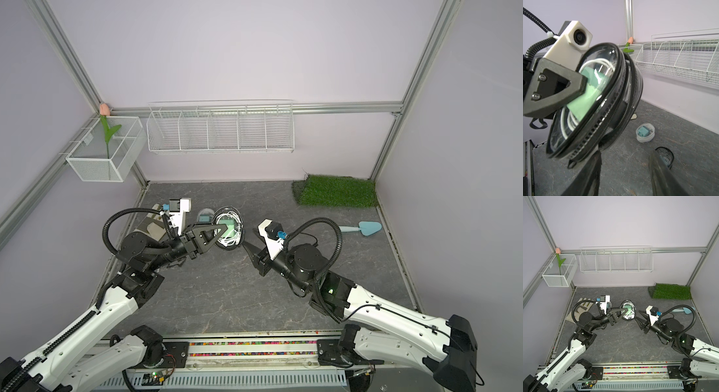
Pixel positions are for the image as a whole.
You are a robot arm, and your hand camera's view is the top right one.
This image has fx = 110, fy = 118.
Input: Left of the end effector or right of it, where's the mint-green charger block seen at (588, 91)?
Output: left
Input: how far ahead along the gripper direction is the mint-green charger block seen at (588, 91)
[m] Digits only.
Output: 0.021
